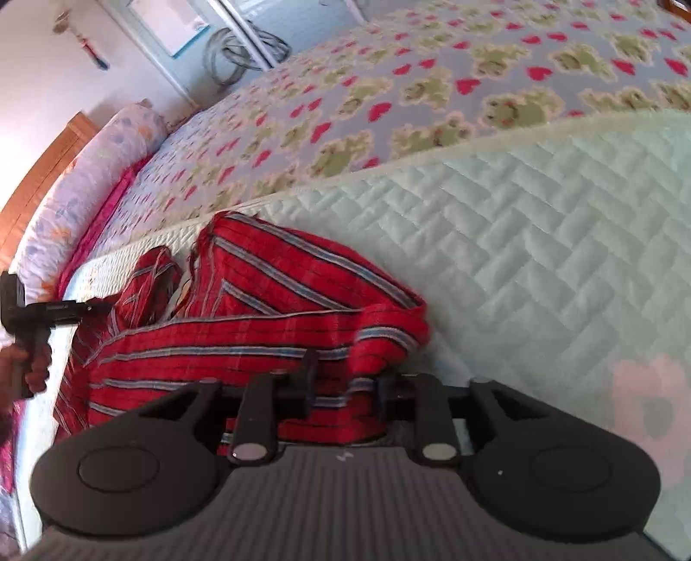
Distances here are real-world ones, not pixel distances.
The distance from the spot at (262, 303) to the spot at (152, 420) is 0.12m.
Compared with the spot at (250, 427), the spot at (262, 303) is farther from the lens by 0.11m.
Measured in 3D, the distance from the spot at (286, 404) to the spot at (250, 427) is 0.02m.
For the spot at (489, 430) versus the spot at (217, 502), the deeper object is the spot at (489, 430).
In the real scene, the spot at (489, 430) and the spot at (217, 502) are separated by 0.06m, point to point.
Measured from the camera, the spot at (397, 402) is 0.09m away.
